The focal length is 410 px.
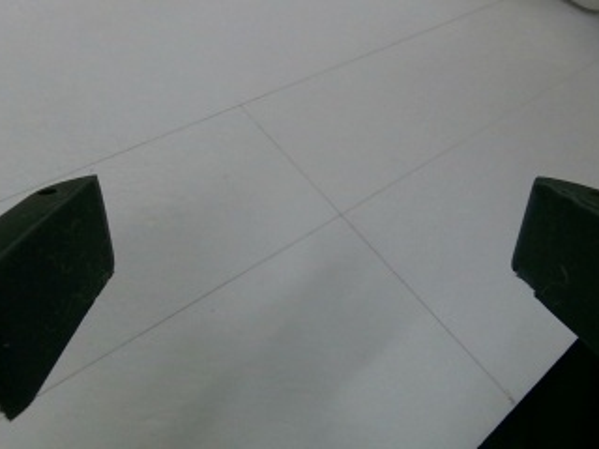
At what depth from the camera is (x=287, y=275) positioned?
18.1 centimetres

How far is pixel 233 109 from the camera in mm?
236

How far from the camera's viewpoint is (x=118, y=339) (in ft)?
0.51

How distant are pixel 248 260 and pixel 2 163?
13.3cm

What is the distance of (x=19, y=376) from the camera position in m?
0.06

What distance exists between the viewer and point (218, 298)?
0.17 meters

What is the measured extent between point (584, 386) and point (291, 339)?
0.403 feet

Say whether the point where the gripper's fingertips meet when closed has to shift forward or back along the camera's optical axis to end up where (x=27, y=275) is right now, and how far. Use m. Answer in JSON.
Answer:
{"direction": "back", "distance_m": 0.046}

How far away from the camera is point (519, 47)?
306mm

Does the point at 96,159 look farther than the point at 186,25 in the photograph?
No

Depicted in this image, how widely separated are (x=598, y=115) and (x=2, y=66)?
0.37m

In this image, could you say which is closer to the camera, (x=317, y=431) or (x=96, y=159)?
(x=317, y=431)

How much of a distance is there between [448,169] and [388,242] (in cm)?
6.5

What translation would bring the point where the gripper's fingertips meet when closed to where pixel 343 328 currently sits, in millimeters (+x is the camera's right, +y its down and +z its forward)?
(17, 48, 63)

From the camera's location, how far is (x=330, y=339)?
16.7cm

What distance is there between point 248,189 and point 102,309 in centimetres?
8.6

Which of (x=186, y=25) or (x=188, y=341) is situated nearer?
(x=188, y=341)

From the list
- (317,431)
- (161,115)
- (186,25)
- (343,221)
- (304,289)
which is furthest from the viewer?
(186,25)

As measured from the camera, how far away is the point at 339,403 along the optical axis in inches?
6.06

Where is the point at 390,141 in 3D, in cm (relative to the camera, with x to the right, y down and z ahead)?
(5.2, -4.8, 23.6)

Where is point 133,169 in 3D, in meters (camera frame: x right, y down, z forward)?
(-0.084, -0.028, 0.203)

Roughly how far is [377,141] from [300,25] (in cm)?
11.9

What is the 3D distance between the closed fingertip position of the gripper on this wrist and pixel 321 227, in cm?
9.0

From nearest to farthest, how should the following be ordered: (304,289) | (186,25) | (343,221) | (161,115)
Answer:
1. (304,289)
2. (343,221)
3. (161,115)
4. (186,25)

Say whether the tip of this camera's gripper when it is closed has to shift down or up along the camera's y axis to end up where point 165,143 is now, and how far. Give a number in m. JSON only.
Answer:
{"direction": "up", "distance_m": 0.039}

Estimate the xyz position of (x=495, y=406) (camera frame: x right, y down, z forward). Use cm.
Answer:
(7.7, 7.2, 16.1)

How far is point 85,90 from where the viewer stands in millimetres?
229
